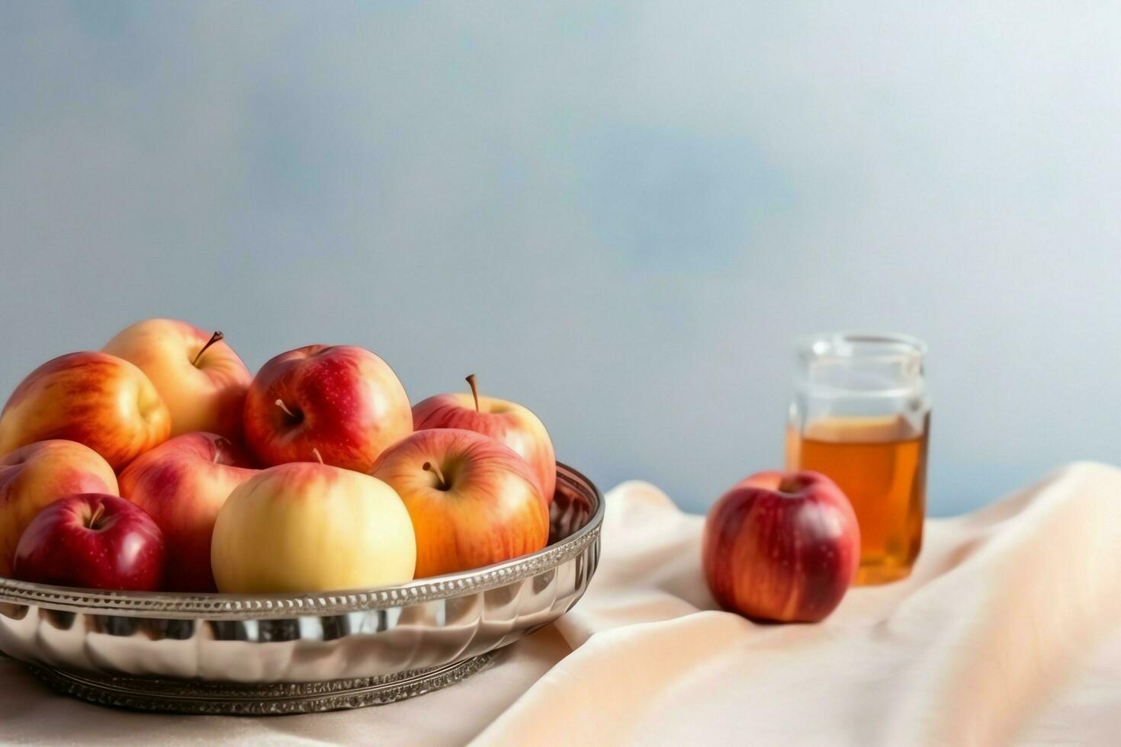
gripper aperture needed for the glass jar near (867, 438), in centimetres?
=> The glass jar near (867, 438): about 7.7 centimetres.
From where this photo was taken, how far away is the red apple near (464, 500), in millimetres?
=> Around 741 millimetres.
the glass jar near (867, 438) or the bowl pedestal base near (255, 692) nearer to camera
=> The nearer one is the bowl pedestal base.
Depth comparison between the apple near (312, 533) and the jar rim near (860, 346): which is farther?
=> The jar rim lies farther out.
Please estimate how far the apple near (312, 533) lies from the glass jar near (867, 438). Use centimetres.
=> About 35.8 centimetres, straight-line.
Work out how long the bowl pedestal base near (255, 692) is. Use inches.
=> Probably 7.1 inches.
